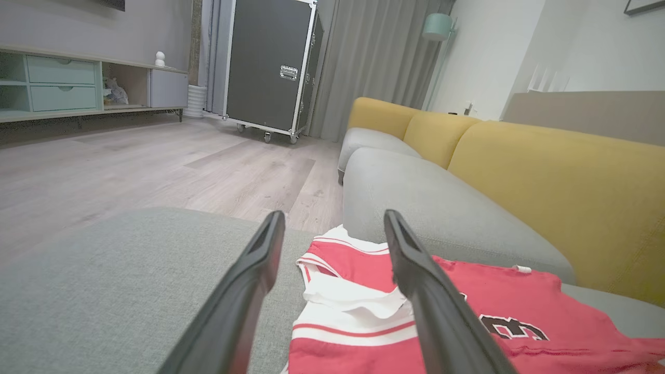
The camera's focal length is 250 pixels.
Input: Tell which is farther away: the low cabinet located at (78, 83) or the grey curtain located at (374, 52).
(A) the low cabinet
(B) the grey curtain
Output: B
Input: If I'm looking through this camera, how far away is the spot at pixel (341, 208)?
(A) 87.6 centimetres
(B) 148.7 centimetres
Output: B
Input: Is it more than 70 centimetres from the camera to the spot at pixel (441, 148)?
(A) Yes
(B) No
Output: A
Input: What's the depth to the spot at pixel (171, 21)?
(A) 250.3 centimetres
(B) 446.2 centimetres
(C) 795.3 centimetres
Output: A
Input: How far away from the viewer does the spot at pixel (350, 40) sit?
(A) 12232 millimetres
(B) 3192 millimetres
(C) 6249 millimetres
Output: B
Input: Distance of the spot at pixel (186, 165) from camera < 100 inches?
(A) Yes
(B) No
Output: A
